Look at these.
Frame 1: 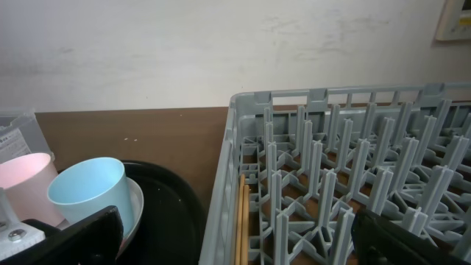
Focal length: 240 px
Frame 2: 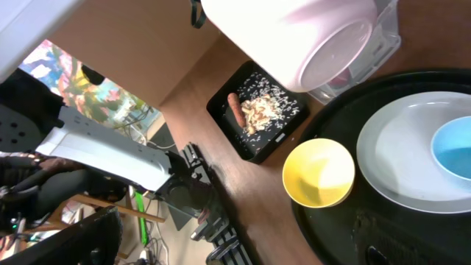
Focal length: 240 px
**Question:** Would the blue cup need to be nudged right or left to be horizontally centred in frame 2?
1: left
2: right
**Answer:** 1

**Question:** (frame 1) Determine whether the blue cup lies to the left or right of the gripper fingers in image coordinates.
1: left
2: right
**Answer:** 1

